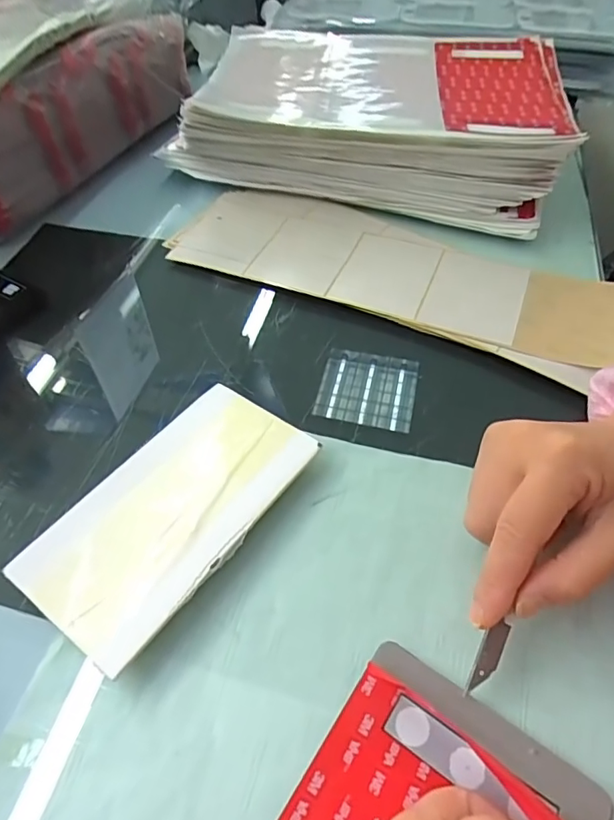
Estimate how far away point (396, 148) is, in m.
0.452
